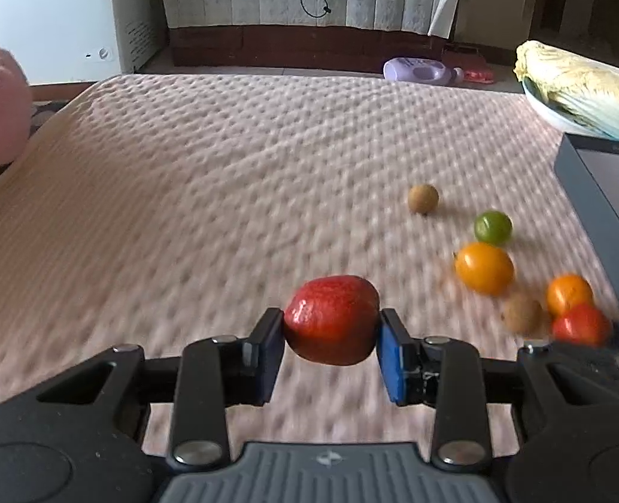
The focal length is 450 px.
<question>How far away from the viewer does the spot at pixel <541, 87> sit (mm)?</question>
<answer>481</answer>
<question>Give me the range from the camera to the spot at pixel <330, 145>. Report lengths in mm.</question>
<answer>415</answer>
<question>what's the real distance the spot at pixel <541, 87> to the spot at pixel <102, 430>
Report lengths in mm.</question>
<answer>578</answer>
<question>Give me the direct distance from the spot at pixel <330, 145> to the spot at pixel <140, 473>. Report lengths in mm.</question>
<answer>385</answer>
<question>please estimate depth for the spot at pixel <102, 430>
Report lengths in mm.</question>
<answer>65</answer>
<question>Along the viewing direction, how far away is the spot at pixel <279, 119> (mm)?</question>
<answer>448</answer>
<question>What is the depth value of the spot at pixel <140, 473> (mm)?</question>
<answer>56</answer>
